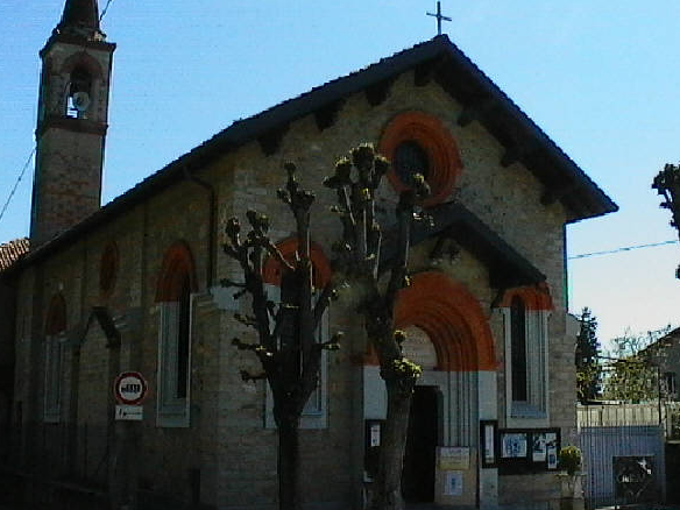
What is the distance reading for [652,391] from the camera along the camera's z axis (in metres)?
37.2

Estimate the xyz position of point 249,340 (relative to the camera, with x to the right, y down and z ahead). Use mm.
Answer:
(-1528, 1448, 16720)

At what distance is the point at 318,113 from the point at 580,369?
24440 mm

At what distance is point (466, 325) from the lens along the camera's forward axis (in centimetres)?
1900

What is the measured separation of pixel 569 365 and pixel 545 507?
297 cm

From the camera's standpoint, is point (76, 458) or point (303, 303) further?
point (76, 458)

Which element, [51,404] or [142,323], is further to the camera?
[51,404]

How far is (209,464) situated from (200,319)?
8.48 feet

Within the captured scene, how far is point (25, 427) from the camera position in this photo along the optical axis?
92.3 ft

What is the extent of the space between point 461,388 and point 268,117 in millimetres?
6505

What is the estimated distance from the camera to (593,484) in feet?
70.7

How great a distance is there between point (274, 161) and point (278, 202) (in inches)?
28.7

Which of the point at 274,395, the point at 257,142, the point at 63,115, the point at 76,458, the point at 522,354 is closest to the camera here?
the point at 274,395

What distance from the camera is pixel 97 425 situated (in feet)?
74.1

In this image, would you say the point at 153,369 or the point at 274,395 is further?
the point at 153,369

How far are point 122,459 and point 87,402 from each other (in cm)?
807

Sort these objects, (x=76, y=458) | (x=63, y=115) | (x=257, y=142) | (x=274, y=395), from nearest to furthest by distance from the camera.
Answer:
1. (x=274, y=395)
2. (x=257, y=142)
3. (x=76, y=458)
4. (x=63, y=115)

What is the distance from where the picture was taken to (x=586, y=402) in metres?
28.8

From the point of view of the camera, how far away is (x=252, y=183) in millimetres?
16917

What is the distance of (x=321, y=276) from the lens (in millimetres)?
17411

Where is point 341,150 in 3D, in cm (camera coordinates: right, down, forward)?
(3, -192, 1822)

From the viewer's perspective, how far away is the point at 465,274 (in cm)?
1921

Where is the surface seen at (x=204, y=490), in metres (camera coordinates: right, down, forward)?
(-2.26, 3.92, 16.44)
